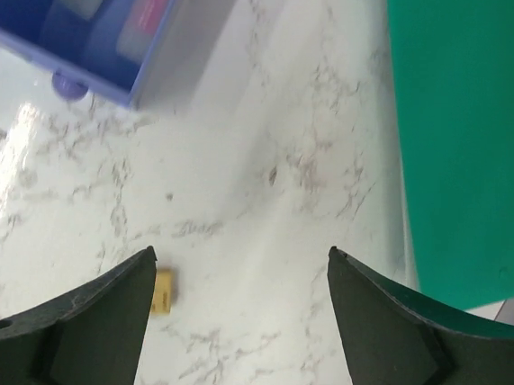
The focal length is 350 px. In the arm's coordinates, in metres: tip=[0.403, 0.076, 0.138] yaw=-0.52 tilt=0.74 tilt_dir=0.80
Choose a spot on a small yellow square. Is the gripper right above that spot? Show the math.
Small yellow square: at (163, 283)
Spot straight below the gripper: (205, 211)
Gap right in the image: about -0.034 m
Gap up in the image: about -0.052 m
Image right, in the arm's axes = (cos(yaw), sin(yaw)) = (cos(-0.52), sin(-0.52)) = (0.868, -0.497)
Image up, in the arm's axes = (-sin(yaw), cos(yaw)) = (0.497, 0.868)
Move = gap right * image right + gap up * image up = -0.034 * (0.868, -0.497) + (-0.052) * (0.497, 0.868) = (-0.055, -0.028) m
New position = tip + move = (0.403, 0.076) + (-0.055, -0.028) = (0.348, 0.048) m
Length of the move = sqrt((-0.055)^2 + (-0.028)^2) = 0.062 m
Lined up (within 0.02 m)? 0.062 >= 0.02, so no
